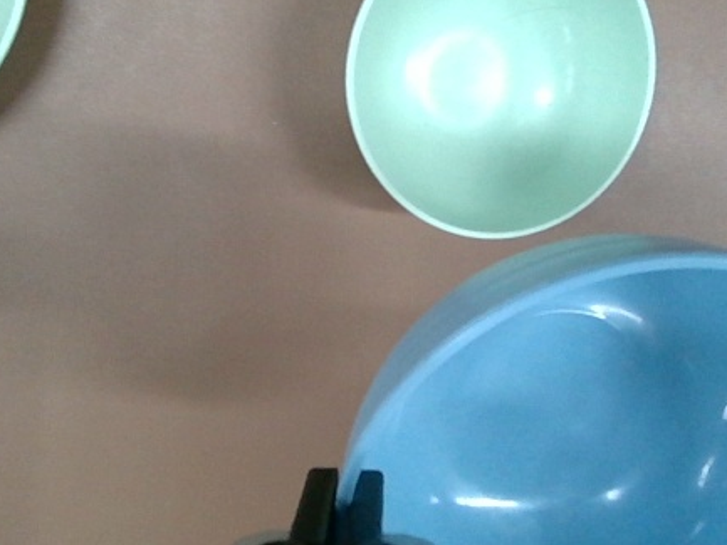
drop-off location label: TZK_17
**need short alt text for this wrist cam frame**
Gripper at blue bowl's rim, green bowls nearby

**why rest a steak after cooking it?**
So it keeps more juice when cut

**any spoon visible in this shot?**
No, no spoon

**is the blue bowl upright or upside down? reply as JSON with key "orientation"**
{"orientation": "upright"}

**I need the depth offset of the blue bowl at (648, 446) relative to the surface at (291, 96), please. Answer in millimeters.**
Roughly -130 mm

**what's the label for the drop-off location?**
The drop-off location label is TZK_17.

